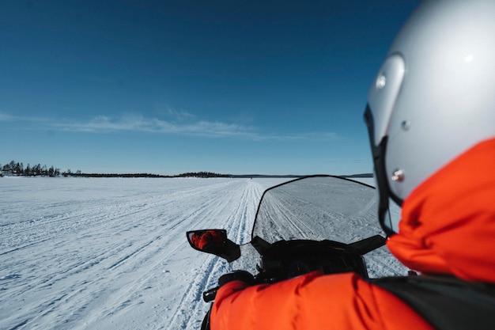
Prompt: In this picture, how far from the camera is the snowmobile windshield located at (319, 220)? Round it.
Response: 129 cm

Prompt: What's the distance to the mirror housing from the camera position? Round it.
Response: 110 cm

